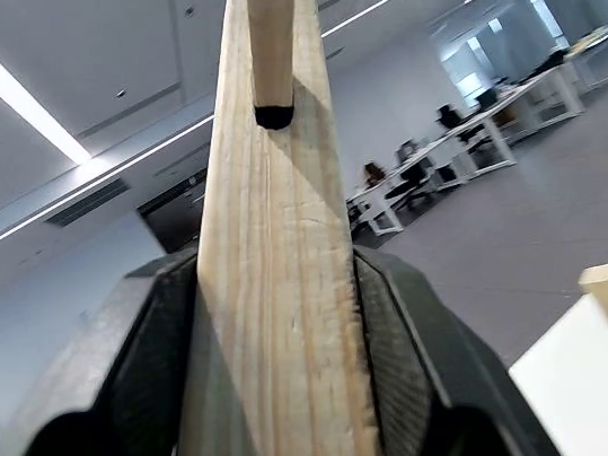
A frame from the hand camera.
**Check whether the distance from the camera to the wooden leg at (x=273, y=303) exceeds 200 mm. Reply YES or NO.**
NO

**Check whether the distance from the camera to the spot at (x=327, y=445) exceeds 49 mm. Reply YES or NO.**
YES

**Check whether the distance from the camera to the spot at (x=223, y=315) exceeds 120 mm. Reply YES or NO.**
NO

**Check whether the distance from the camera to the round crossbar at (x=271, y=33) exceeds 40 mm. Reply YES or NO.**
YES

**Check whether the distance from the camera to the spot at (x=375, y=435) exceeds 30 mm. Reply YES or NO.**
YES

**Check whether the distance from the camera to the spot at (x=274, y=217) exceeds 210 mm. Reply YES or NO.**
NO

